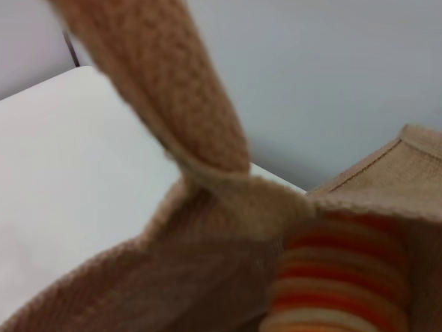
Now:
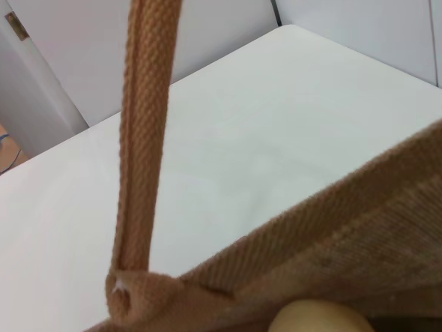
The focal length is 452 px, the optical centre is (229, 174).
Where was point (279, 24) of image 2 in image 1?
[77, 65]
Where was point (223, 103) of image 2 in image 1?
[7, 141]
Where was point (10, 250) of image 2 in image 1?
out of view
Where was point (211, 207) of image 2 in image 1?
out of view
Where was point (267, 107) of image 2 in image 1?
[56, 145]
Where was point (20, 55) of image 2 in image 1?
out of view
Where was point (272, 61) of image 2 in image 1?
[65, 100]
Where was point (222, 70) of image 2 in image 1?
[10, 107]
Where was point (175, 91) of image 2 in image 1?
out of view
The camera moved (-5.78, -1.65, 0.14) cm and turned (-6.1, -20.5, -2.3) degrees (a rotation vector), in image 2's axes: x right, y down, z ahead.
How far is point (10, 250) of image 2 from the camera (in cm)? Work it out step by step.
Match in image 1: out of view, so can't triangulate
Depth by eye: about 61.8 cm
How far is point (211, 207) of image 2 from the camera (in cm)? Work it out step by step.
Match in image 1: out of view, so can't triangulate
Depth by eye: about 53.8 cm
